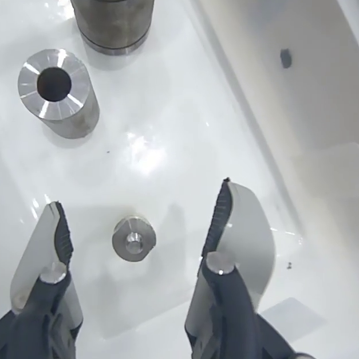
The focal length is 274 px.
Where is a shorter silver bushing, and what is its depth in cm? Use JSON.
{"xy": [55, 100], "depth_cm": 14.5}
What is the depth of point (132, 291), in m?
0.201
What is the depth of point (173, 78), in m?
0.195
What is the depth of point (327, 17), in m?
0.109
